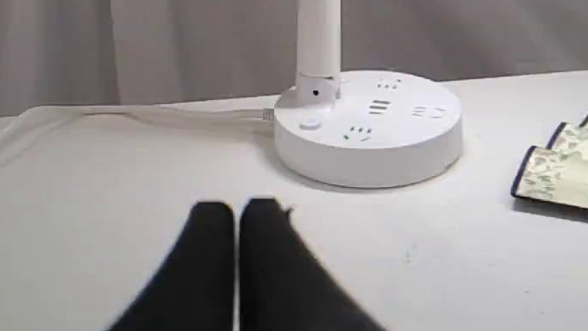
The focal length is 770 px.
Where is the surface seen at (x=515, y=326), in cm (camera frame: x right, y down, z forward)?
(11.7, 8.4, 44.5)

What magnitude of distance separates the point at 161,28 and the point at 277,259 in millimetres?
1371

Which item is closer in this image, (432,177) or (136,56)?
(432,177)

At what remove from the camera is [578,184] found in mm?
547

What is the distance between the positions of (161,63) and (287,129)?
904 millimetres

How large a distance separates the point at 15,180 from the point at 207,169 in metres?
0.152

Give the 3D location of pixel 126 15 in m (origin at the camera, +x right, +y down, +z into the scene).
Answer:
(-0.312, -0.277, 1.408)

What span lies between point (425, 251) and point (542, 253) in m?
0.069

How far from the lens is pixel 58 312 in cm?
46.3

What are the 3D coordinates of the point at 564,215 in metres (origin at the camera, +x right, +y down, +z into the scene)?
(0.174, 0.030, 0.534)

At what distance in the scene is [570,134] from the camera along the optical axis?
613 millimetres

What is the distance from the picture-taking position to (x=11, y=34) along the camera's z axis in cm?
140.6

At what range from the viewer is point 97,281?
0.489 m

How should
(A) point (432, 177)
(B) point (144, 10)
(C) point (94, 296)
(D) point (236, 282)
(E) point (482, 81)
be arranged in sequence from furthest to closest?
(B) point (144, 10) → (E) point (482, 81) → (A) point (432, 177) → (C) point (94, 296) → (D) point (236, 282)

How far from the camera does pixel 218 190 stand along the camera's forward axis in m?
0.579

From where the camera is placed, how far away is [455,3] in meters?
1.561

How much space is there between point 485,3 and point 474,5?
0.023m

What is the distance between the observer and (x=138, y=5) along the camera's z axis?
140.2cm

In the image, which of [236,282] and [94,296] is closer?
[236,282]

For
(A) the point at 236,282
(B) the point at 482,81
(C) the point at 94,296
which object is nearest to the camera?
(A) the point at 236,282

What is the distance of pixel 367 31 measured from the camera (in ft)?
5.064

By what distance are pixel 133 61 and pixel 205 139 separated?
2.761ft
